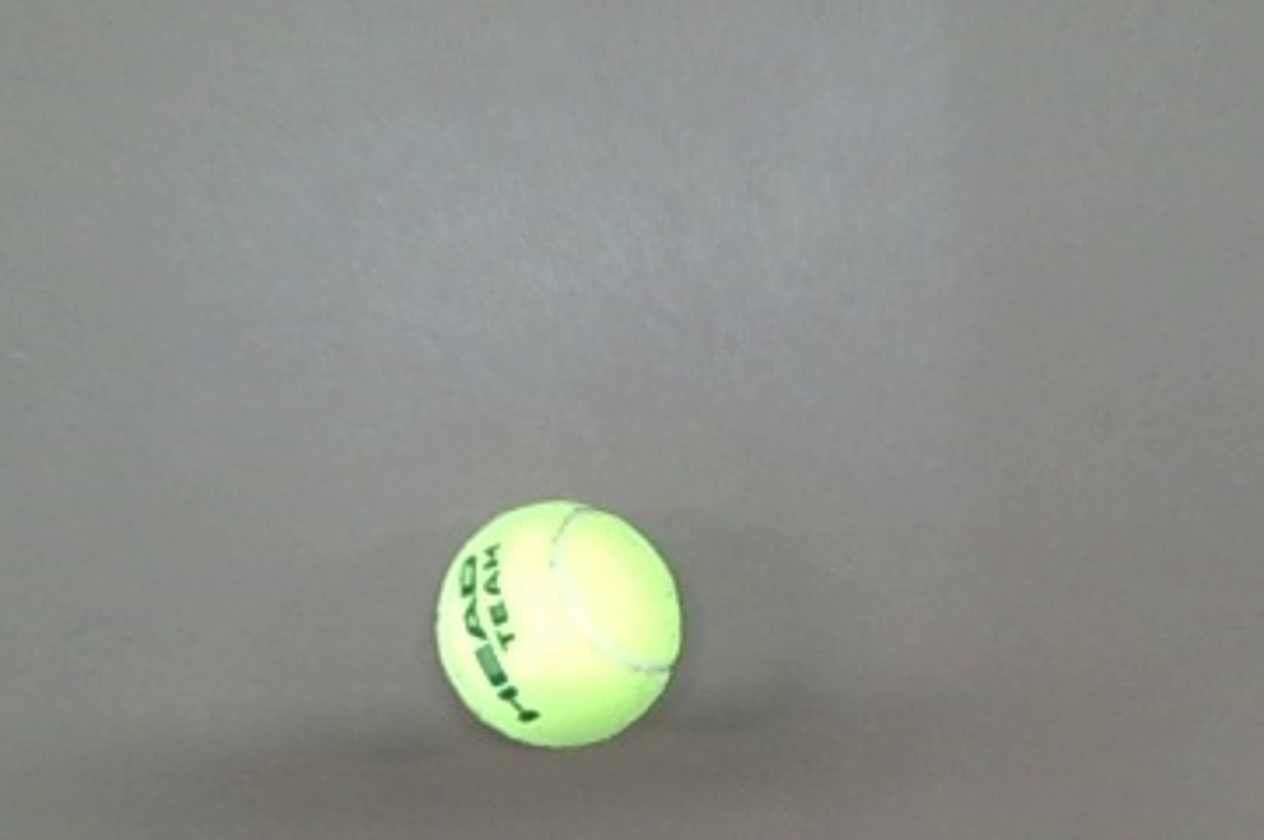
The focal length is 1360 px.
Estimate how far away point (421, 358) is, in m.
0.39
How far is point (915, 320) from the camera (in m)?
0.39
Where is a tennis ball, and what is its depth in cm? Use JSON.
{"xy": [558, 607], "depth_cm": 34.1}
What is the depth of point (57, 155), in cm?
37.5
